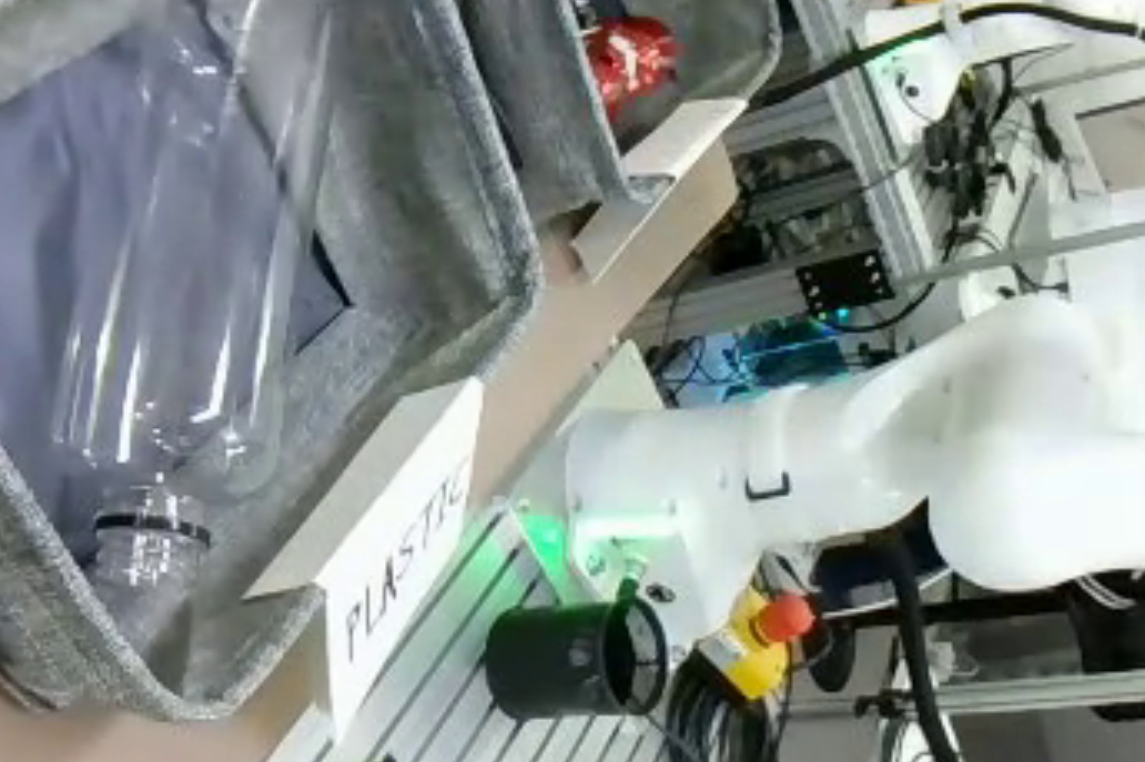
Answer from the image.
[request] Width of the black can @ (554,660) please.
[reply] about 73 mm
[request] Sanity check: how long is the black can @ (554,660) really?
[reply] about 129 mm
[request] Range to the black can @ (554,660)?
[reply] about 808 mm
